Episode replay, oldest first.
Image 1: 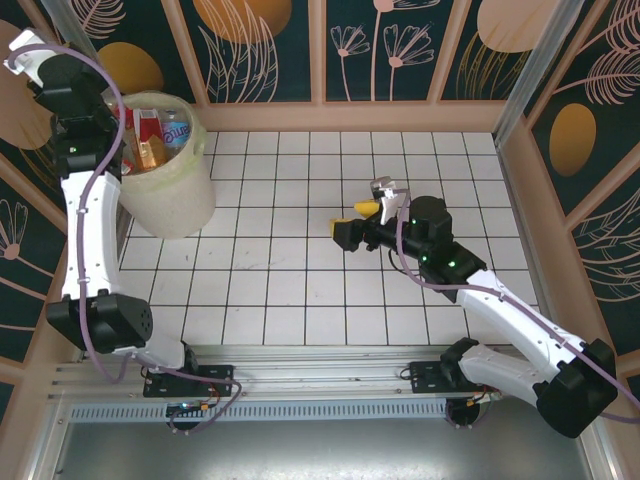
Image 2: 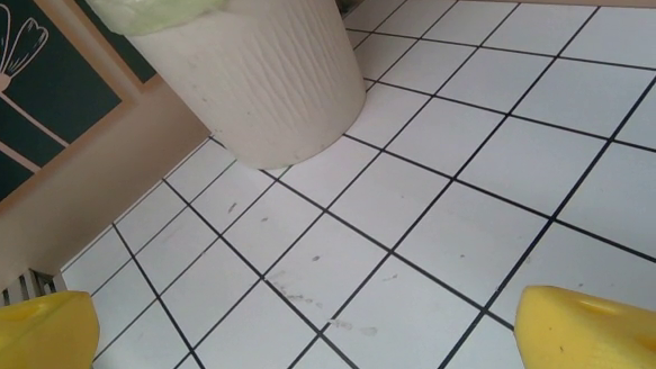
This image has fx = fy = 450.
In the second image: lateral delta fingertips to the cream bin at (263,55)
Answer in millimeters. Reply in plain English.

37 millimeters to the left.

